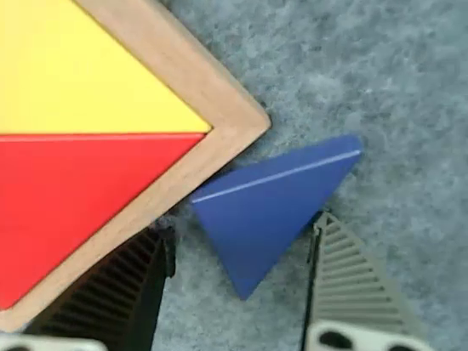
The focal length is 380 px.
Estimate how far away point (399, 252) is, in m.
0.128
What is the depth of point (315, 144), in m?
0.102
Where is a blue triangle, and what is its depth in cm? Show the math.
Pixel: (253, 210)
Endpoints: (214, 246), (341, 181)
Apparent span = √((341 − 214)² + (246 − 181)²) = 143 px
Physical span ≈ 4.0 cm
Distance = focal length × physical span / apparent span = 380 × 4.0 / 143 = 10.6 cm
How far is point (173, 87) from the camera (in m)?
0.086
